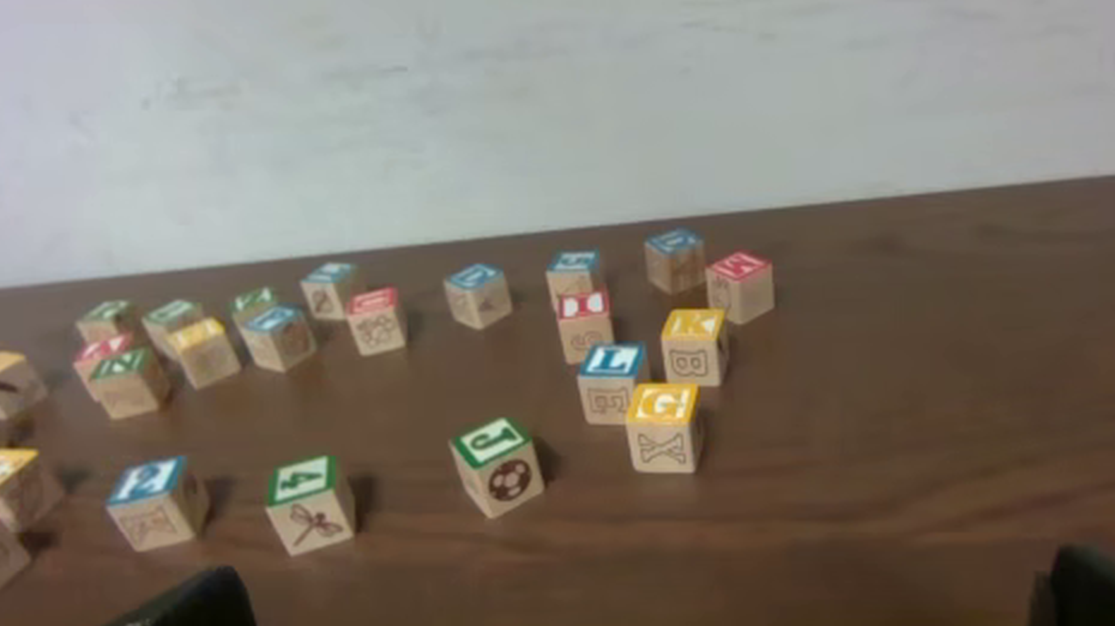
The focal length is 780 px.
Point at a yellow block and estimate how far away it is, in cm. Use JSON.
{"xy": [663, 406], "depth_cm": 35.7}
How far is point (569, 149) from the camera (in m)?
0.59
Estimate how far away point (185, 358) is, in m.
0.48
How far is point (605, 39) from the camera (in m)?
0.55
